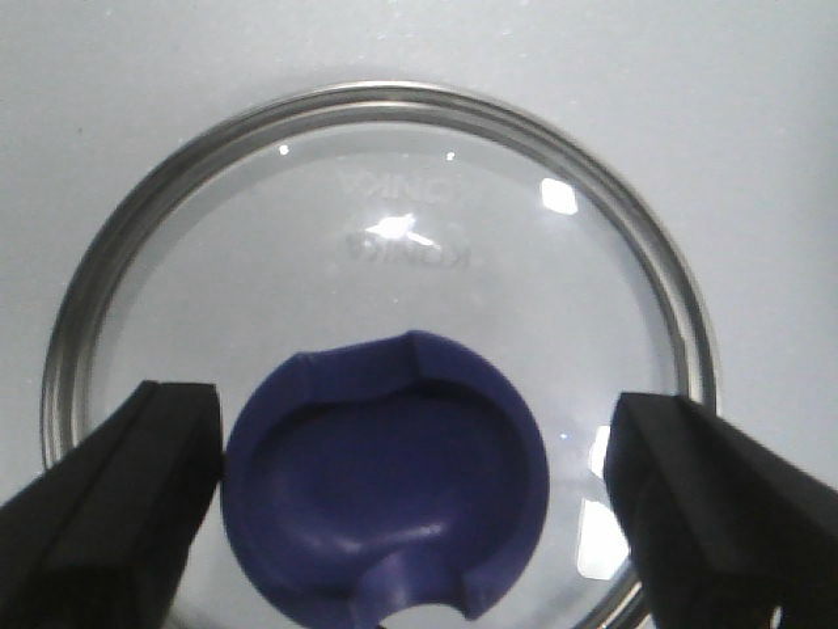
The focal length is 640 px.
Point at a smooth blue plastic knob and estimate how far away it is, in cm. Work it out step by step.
Pixel: (385, 485)
Opposite edges: (223, 497), (546, 464)
Size in pixels = √((546 - 223)² + (497 - 464)²) = 325 px
Real size ≈ 5.9 cm
Depth = focal length · real size / size in pixels = 640 · 5.9 / 325 = 11.6 cm
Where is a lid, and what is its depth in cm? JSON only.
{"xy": [345, 215], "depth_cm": 17.3}
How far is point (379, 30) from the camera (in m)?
0.17
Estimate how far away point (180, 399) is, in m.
0.10
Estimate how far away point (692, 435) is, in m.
0.09
